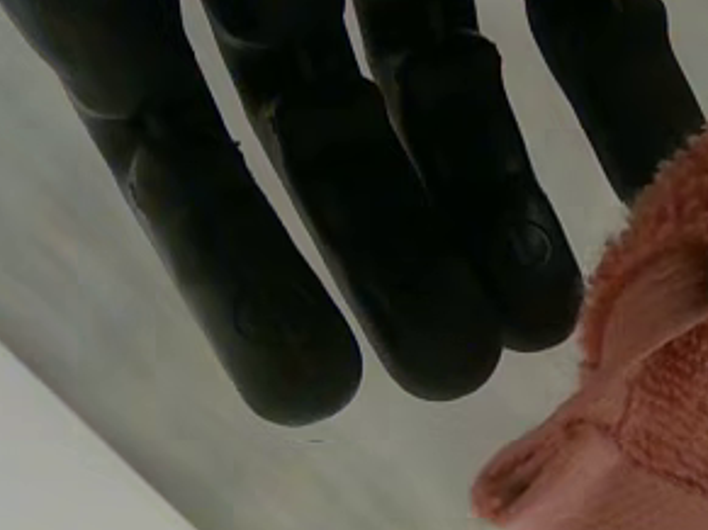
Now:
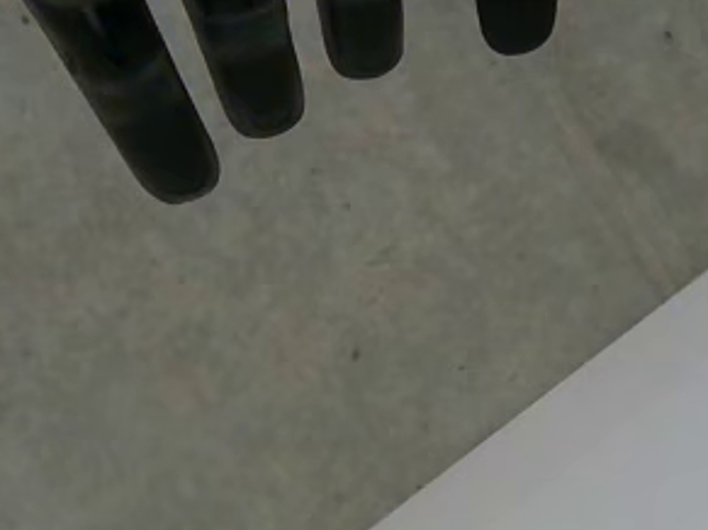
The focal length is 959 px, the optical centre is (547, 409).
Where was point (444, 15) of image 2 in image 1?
out of view
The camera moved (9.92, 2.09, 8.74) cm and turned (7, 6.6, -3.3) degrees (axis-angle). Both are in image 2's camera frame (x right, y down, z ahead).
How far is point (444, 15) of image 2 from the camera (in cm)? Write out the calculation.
Match in image 1: out of view, so can't triangulate
Depth ≈ 62.6 cm
